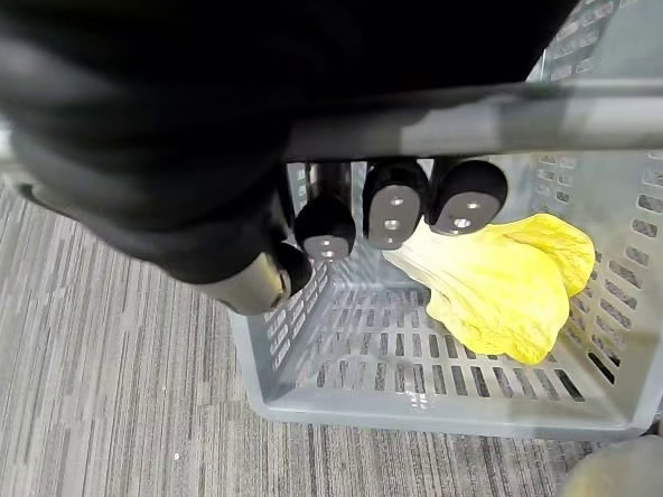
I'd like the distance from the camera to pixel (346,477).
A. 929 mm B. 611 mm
B
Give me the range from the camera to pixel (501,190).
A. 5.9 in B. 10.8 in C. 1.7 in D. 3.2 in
D
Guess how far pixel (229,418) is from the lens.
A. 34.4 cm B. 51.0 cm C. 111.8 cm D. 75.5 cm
D
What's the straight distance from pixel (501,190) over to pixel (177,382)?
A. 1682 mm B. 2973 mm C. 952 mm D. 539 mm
C
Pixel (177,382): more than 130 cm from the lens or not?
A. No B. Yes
A
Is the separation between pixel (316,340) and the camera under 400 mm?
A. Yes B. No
A
